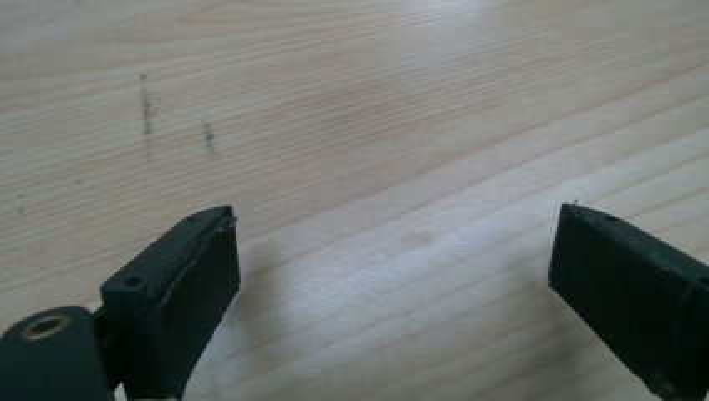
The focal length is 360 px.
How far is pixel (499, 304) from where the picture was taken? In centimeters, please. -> 10.1 centimeters
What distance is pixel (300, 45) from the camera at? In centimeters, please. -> 14.4 centimeters
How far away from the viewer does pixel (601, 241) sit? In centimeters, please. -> 7.3 centimeters
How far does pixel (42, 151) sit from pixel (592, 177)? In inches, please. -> 7.4 inches
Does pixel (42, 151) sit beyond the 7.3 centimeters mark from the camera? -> yes
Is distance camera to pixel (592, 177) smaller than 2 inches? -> no
